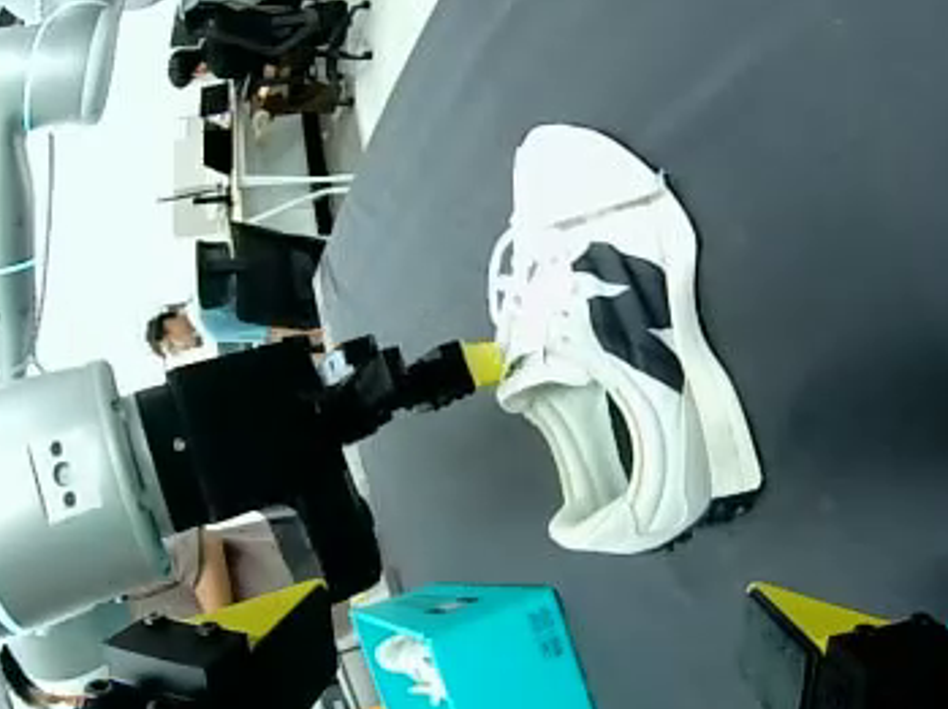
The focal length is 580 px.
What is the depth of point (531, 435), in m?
0.531
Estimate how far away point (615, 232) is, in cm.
33.3
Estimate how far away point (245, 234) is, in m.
2.026
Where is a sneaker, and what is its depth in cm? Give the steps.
Position in the image: (593, 311)
Edges: (507, 363), (696, 310)
Size in pixels = sqrt((696 - 507)^2 + (363 - 310)^2) = 196 px
Real size: about 11.8 cm
Distance from the camera = focal length * real size / size in pixels = 580 * 11.8 / 196 = 34.9 cm
